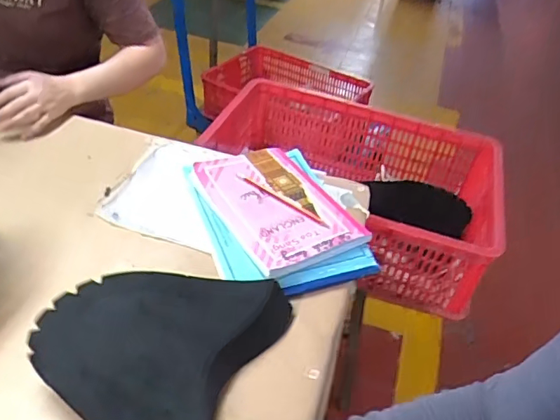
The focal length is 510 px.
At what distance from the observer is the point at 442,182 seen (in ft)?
4.066

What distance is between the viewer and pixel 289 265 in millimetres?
662

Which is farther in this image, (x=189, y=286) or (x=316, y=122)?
(x=316, y=122)

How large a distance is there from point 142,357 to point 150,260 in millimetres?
181

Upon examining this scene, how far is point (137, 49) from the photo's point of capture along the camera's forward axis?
0.991 metres

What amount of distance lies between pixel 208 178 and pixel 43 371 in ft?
1.237

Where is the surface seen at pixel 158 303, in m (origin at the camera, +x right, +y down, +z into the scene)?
(-0.141, 0.108, 0.586)

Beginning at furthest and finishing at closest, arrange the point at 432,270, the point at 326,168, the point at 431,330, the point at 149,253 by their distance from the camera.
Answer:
the point at 431,330, the point at 326,168, the point at 432,270, the point at 149,253

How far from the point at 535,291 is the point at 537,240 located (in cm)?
19.3

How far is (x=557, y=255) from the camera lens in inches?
73.25

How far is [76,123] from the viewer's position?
0.876 meters

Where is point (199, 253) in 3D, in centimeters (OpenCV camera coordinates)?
(-11.1, 6.0, 70.3)

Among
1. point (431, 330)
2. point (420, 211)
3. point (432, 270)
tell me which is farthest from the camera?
point (431, 330)

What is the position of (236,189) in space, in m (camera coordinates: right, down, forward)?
(-0.066, -0.032, 0.772)

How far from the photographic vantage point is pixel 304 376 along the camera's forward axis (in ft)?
1.872

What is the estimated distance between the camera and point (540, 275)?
185.7 cm

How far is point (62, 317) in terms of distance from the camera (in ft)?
1.824

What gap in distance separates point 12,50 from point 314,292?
0.748m

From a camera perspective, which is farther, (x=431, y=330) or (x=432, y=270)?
(x=431, y=330)

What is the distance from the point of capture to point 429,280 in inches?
37.44

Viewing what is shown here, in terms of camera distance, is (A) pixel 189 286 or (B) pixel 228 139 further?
(B) pixel 228 139

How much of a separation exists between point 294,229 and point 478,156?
2.204 ft

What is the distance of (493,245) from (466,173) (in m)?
0.379
